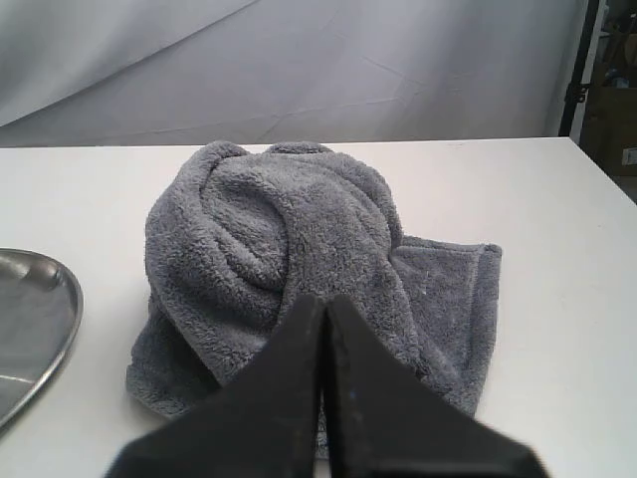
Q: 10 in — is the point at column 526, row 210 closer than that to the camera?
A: No.
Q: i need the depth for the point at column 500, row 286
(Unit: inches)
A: 16.3 in.
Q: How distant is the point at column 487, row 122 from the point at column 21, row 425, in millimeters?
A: 1060 mm.
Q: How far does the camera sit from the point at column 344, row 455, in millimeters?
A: 64 mm.
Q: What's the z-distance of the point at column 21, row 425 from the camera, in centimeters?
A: 31.2 cm.
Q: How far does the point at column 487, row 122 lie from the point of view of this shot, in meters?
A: 1.130 m.
